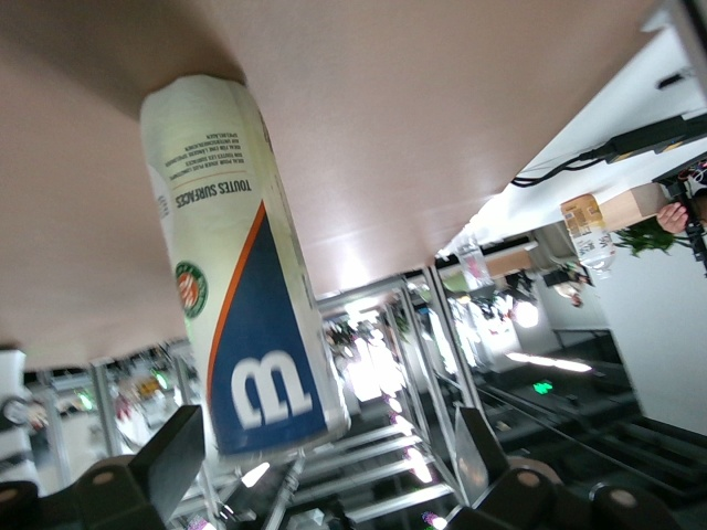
The point at (x=590, y=515): less than 68 millimeters from camera? No.
Is distance camera to the point at (x=430, y=19) smaller than 500 millimeters? Yes.
What's the length of the vector from the point at (x=429, y=245) to the point at (x=686, y=191)? Around 749 millimeters.
